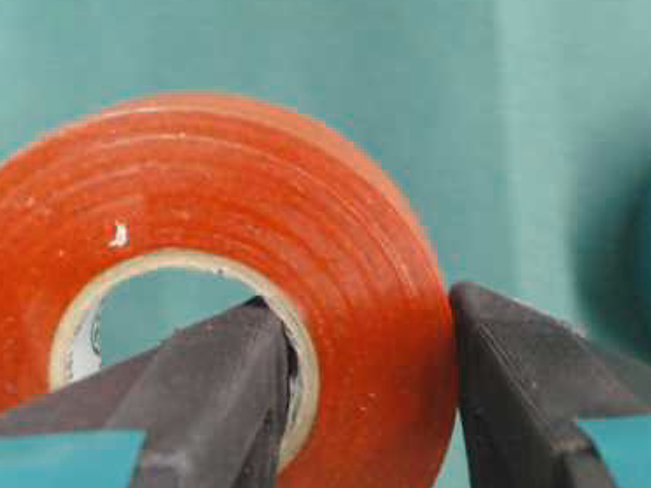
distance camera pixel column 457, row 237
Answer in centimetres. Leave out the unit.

23.4

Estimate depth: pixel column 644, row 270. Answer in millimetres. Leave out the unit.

227

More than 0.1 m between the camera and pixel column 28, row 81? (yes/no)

Yes.

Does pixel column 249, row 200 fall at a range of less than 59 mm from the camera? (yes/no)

No.

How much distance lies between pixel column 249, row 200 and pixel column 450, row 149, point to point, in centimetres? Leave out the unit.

11.4

